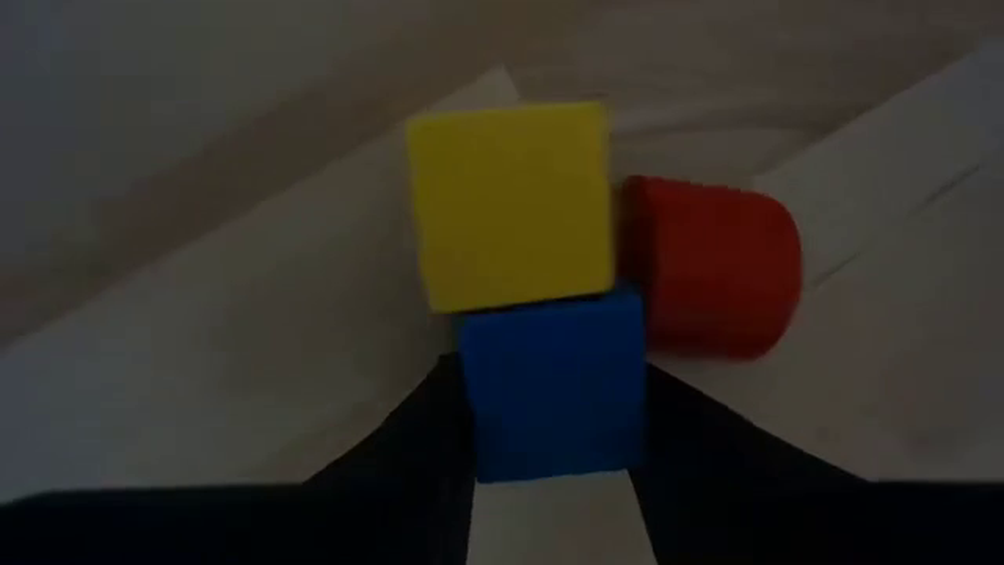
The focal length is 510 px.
**A mislabeled point sits on the red block seen at [714, 269] although it was supposed to mark the yellow cube seen at [510, 204]. Is the mistake an offset to the right or left?**
Right.

**Which side of the yellow cube seen at [510, 204], right or left in the camera view, faces away from the red block seen at [714, 269]?**
Left.

**If the robot must leave behind whichever item appears nearer the bottom of the photo, which of the yellow cube seen at [510, 204] or the blue cube seen at [552, 385] does it take?**
The yellow cube.

